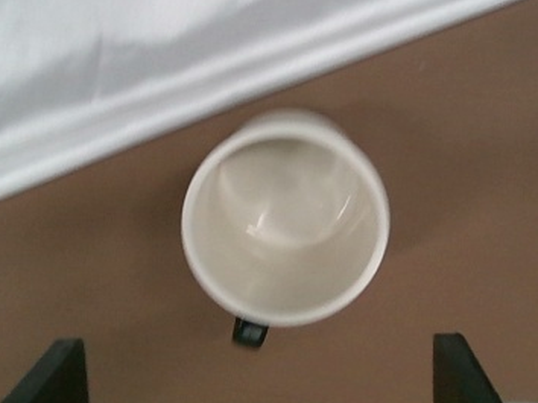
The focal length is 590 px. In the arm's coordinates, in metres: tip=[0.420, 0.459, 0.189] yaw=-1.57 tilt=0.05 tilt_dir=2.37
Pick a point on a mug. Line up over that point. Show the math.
Mug: at (286, 218)
Spot straight below the gripper: (290, 188)
Error right in the image ≈ -0.002 m
Error up in the image ≈ -0.017 m
Image right, in the arm's axes = (cos(yaw), sin(yaw)) = (cos(-1.57), sin(-1.57)) = (0.001, -1.000)
Image up, in the arm's axes = (-sin(yaw), cos(yaw)) = (1.000, 0.001)
Move = error right × image right + error up × image up = -0.002 × (0.001, -1.000) + (-0.017) × (1.000, 0.001) = (-0.017, 0.002) m
Goal = tip + move = (0.420, 0.459) + (-0.017, 0.002) = (0.403, 0.461) m
Length of the move = √((-0.017)² + 0.002²) = 0.017 m
Lined up already (within 0.02 m)? 0.017 < 0.02, so yes
